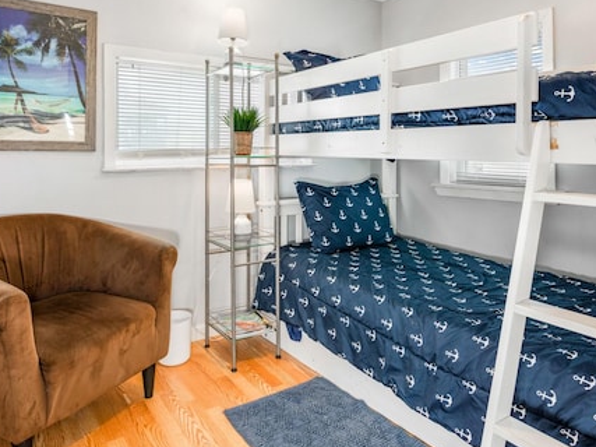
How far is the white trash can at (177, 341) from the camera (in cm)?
267.8
